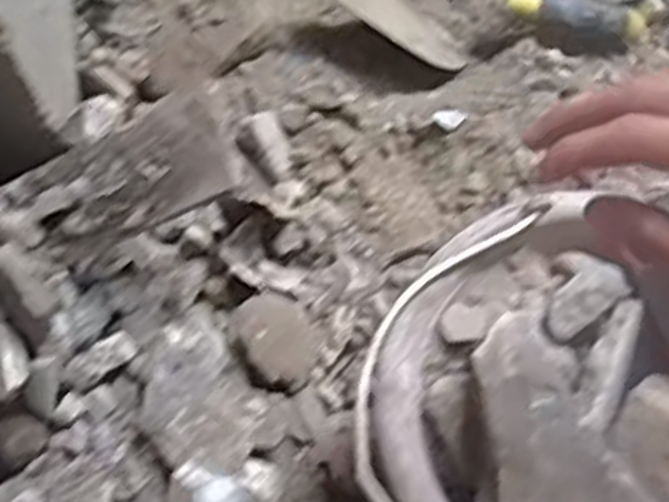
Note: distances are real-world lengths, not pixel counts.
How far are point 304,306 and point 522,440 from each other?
0.693 ft

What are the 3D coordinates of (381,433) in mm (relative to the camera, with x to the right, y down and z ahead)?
(24, 94, 504)

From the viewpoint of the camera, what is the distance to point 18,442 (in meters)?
0.583

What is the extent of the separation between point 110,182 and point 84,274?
69mm

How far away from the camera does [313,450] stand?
2.110ft

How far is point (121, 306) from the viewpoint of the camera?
0.595m

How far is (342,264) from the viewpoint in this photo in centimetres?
67.6

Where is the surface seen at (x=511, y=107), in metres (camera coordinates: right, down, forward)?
(0.126, -0.102, 0.699)

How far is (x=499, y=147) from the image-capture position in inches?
26.90

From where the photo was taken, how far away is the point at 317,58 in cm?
70.5

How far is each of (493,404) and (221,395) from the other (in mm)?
168

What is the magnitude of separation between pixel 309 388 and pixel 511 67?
27.6 cm

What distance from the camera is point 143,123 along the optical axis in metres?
0.569

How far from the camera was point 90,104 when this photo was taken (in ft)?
2.104

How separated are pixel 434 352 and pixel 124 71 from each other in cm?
29.5

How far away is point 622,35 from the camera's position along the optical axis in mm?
737

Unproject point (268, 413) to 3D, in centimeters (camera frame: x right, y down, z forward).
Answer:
(-4.0, 10.0, 61.0)
